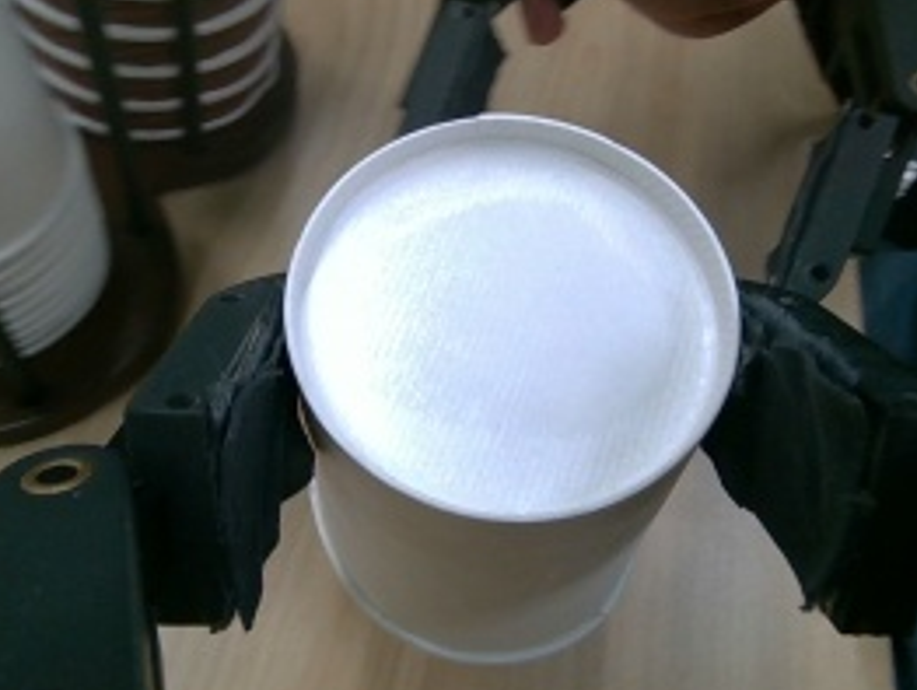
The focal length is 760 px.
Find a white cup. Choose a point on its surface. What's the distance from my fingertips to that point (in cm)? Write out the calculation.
Where the fingertips would meet: pixel (494, 335), depth ≈ 11.2 cm
White cup: pixel (512, 306), depth ≈ 9.2 cm
Ahead = object depth - fingertip depth = 9.2 - 11.2 = -2.0 cm
Right of the fingertips ≈ 0.1 cm
Down from the fingertips ≈ -0.4 cm
Straight-line distance = sqrt(ahead^2 + right^2 + down^2) = sqrt((-2.0)^2 + 0.1^2 + (-0.4)^2) = 2.0 cm
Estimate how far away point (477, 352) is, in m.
0.090
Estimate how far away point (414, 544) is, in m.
0.092
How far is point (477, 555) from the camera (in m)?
0.089
